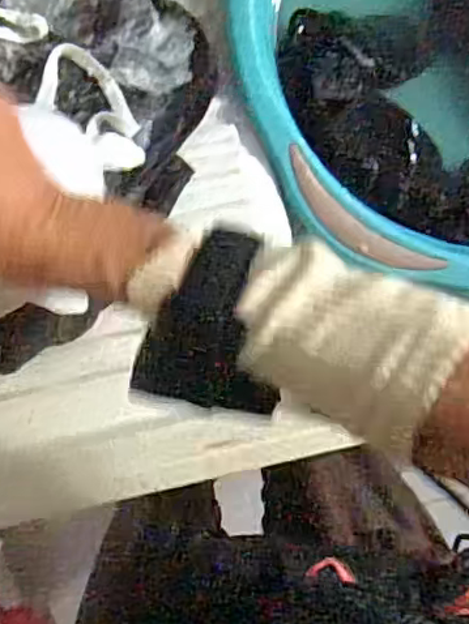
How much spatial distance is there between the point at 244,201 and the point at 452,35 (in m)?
0.26

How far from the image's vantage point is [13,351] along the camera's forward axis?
0.46 m

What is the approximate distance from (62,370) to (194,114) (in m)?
0.19

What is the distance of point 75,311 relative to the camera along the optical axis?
43.2cm

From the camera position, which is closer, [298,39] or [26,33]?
[26,33]

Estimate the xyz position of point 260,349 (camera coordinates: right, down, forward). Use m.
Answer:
(0.010, 0.014, 0.287)

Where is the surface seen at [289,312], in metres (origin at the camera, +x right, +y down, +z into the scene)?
(0.021, 0.000, 0.284)

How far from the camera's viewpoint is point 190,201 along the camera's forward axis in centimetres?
47.0

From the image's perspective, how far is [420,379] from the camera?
264 millimetres

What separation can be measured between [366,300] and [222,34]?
0.903 ft

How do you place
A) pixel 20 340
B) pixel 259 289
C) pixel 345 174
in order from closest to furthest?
1. pixel 259 289
2. pixel 20 340
3. pixel 345 174

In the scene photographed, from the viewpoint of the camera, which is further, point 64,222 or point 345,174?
point 345,174

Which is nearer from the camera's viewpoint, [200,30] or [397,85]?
[200,30]

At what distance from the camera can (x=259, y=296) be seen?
0.29 m

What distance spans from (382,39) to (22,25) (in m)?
0.29

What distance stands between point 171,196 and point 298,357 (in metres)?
0.22

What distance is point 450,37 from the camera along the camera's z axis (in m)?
0.59

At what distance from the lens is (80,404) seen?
46.1 cm

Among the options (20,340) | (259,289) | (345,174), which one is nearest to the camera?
(259,289)

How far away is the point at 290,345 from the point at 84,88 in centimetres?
28.5

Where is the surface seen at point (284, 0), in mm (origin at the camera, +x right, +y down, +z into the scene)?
(39, -248, 567)

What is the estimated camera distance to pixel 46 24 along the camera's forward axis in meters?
0.48

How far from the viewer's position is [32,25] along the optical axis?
0.48 metres
